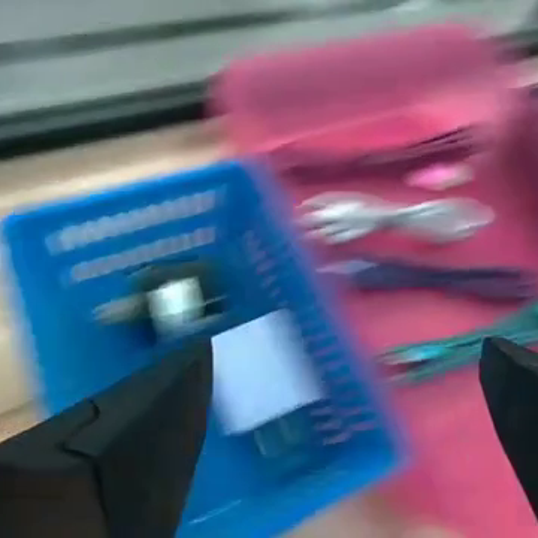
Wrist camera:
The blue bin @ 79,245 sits 0.182 m from the gripper's fingertips.
